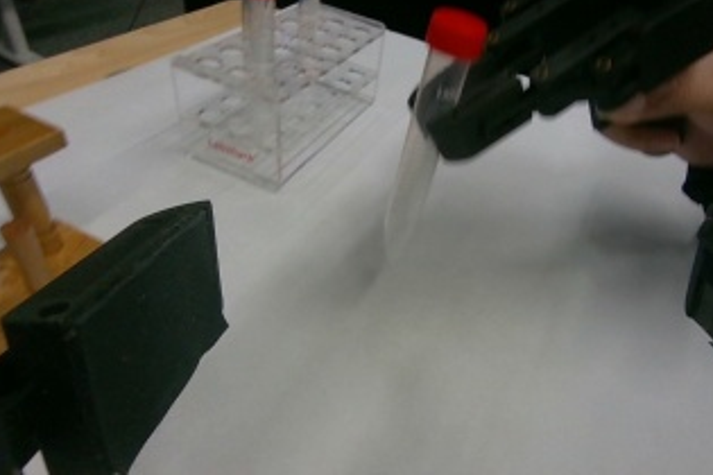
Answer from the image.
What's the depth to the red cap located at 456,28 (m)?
About 0.172 m.

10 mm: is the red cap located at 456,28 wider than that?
Yes.

